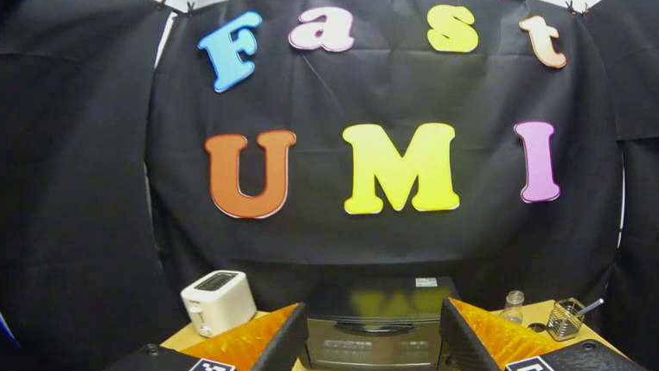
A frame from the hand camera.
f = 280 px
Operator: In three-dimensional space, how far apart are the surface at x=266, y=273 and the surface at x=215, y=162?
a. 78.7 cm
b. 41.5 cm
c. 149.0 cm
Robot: b. 41.5 cm
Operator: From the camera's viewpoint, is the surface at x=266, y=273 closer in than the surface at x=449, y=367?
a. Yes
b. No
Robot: b. No
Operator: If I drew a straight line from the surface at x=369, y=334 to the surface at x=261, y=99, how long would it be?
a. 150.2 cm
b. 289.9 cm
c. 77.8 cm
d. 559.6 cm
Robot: c. 77.8 cm
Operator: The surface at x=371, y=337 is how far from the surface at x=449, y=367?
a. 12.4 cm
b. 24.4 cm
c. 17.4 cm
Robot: c. 17.4 cm
